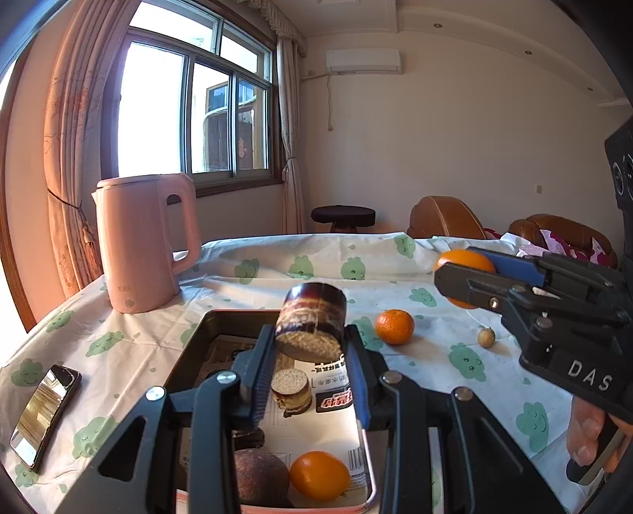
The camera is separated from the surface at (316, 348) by 10.4 centimeters.
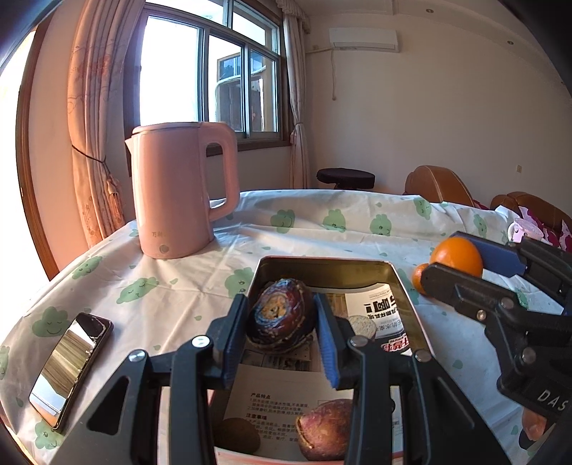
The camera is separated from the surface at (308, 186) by 240.8 centimeters.
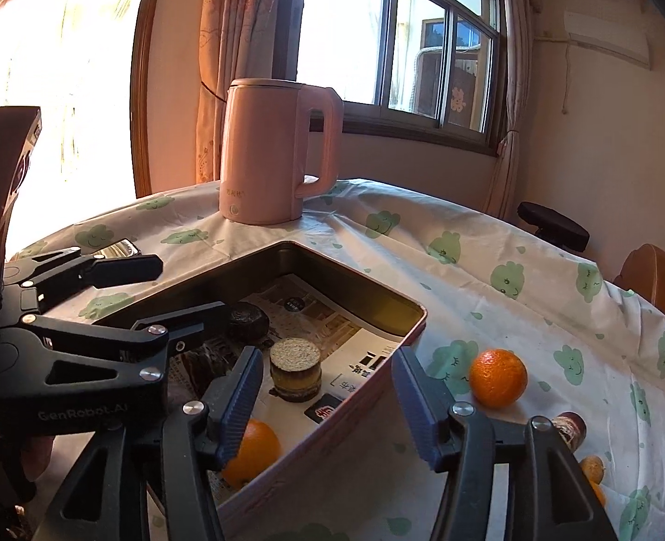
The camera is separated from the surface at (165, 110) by 76.1 centimeters.
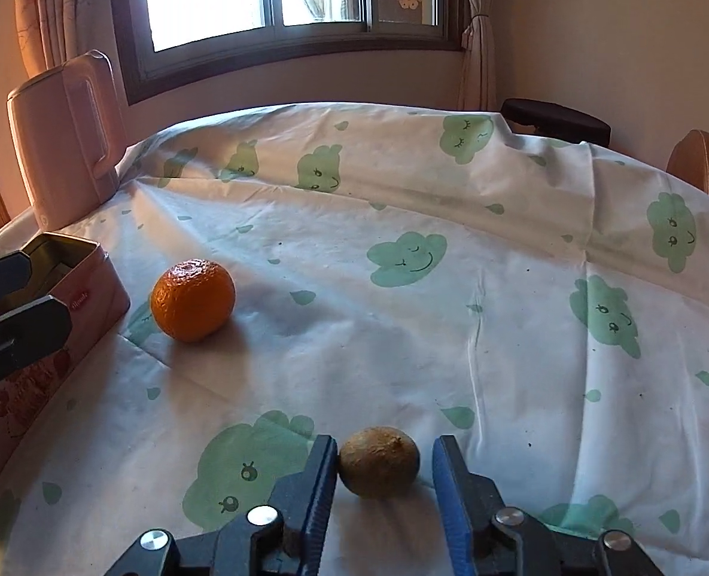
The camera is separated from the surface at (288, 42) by 118.7 centimeters.
